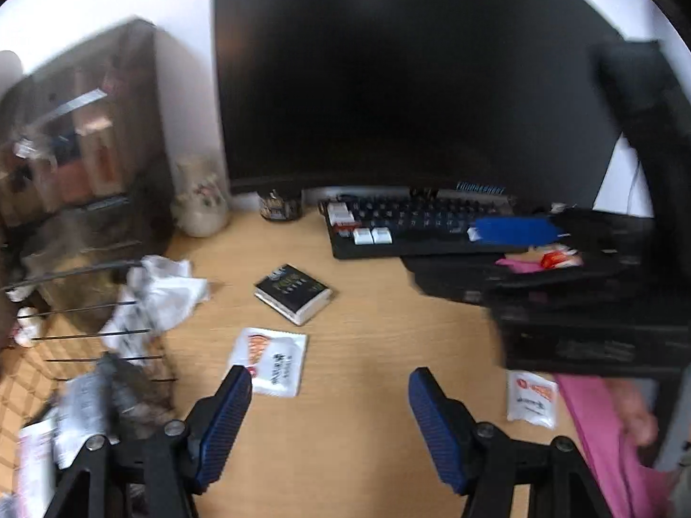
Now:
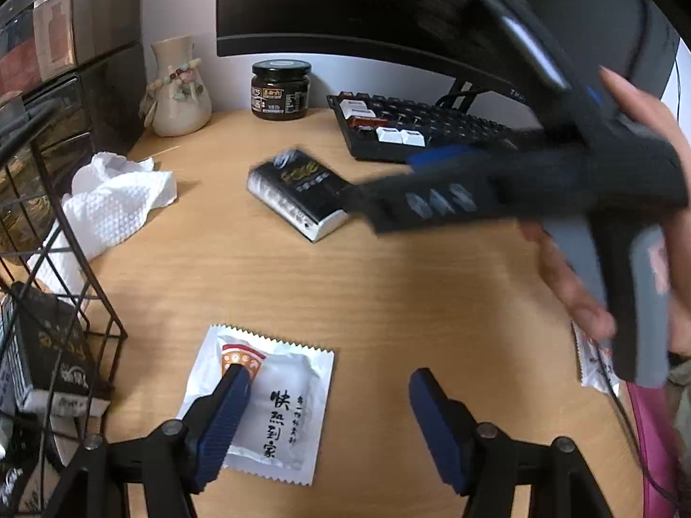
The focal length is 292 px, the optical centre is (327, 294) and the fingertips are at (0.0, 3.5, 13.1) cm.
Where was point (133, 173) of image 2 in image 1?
[178, 278]
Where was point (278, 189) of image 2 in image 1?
[273, 295]
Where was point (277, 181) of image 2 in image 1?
[273, 289]
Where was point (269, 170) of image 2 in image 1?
[268, 282]
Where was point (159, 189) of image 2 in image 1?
[198, 291]
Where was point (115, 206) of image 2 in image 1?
[168, 302]
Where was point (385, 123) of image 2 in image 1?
[360, 225]
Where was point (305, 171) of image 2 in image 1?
[290, 279]
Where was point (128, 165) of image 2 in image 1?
[170, 265]
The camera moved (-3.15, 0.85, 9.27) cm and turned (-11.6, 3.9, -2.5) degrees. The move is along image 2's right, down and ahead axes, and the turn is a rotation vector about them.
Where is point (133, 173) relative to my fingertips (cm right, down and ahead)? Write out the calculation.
Same point in image 1: (178, 278)
Lens distortion: too large to triangulate
Estimated depth: about 16.4 cm
Right of the camera: about -14.2 cm
Down from the camera: about -8.8 cm
From the fingertips = (right, down, depth) - fingertips = (-14.2, -8.8, 16.4) - (0.0, 3.5, 13.1) = (-14.2, -12.3, 3.3) cm
Would the fingertips close on that exact spot? no
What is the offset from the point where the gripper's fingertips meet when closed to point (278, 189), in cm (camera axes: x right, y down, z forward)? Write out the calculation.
Same point in image 1: (273, 295)
Lens distortion: too large to triangulate
Estimated depth: about 16.8 cm
Right of the camera: about -3.0 cm
Down from the camera: about -6.3 cm
From the fingertips = (right, down, depth) - fingertips = (-3.0, -6.3, 16.8) - (0.0, 3.5, 13.1) = (-3.0, -9.8, 3.7) cm
Would the fingertips close on that exact spot? no
